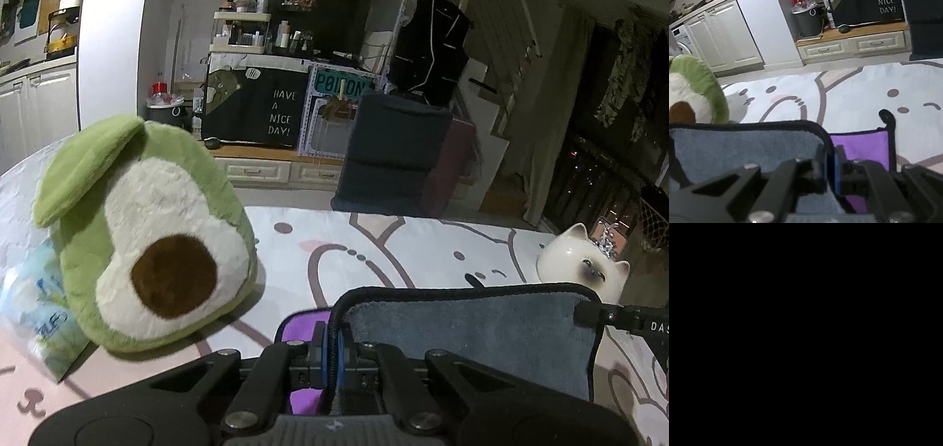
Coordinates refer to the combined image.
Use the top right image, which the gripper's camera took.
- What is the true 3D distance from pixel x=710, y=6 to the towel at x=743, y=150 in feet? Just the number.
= 8.2
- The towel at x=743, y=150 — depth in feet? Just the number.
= 0.6
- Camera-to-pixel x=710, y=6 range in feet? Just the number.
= 7.2
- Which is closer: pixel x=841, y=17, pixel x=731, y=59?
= pixel x=841, y=17
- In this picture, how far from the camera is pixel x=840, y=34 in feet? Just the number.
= 6.6
